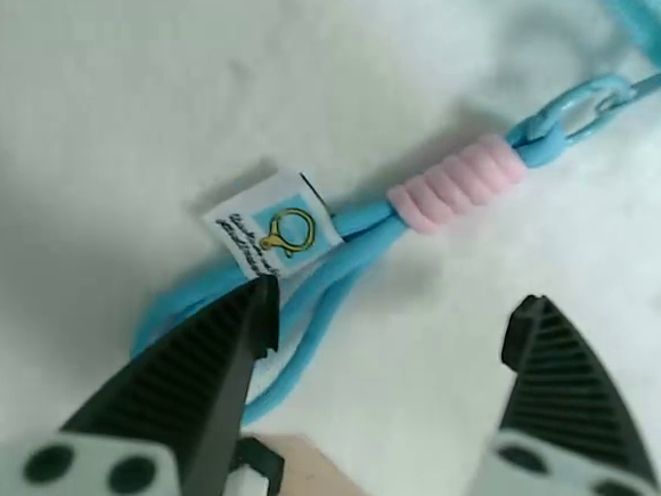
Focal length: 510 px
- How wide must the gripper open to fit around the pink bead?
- 1.6 cm
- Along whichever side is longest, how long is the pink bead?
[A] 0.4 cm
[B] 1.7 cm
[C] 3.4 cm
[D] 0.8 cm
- C
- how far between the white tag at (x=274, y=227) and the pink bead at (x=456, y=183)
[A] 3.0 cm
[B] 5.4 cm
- B
